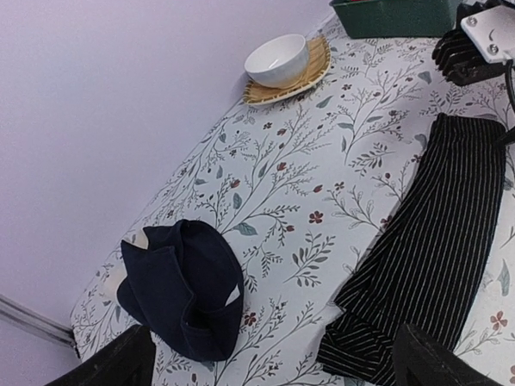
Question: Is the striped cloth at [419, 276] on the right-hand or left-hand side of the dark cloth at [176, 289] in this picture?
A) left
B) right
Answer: B) right

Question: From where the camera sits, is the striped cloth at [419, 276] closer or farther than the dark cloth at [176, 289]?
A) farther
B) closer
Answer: B) closer

